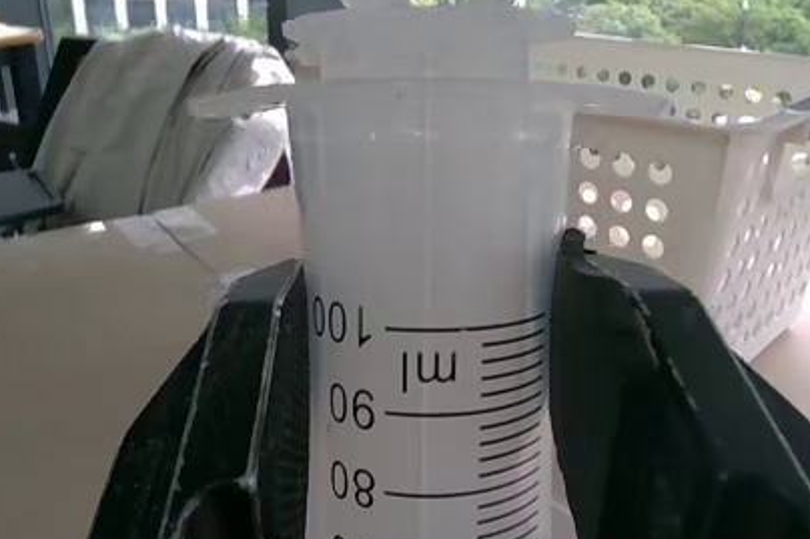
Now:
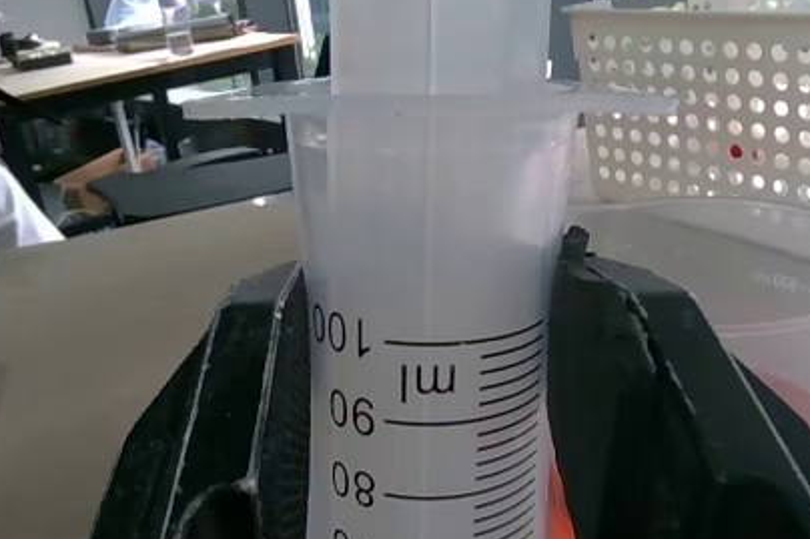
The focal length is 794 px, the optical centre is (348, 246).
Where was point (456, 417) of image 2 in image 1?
moved
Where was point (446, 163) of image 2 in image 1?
moved
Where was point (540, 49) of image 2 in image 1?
moved
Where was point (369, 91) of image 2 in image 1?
moved
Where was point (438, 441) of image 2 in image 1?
moved
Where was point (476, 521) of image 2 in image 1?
moved
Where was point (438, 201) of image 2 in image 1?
moved
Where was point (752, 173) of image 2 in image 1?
hidden
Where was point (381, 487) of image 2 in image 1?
moved
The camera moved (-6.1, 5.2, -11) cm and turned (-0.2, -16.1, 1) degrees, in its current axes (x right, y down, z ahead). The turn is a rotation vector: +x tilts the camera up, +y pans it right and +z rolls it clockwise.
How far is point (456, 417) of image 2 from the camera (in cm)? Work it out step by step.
Same point in image 1: it moved, so can't triangulate
Estimated depth ≈ 9.2 cm
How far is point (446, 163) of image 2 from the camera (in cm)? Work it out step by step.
Same point in image 1: it moved, so can't triangulate
Estimated depth ≈ 8.3 cm
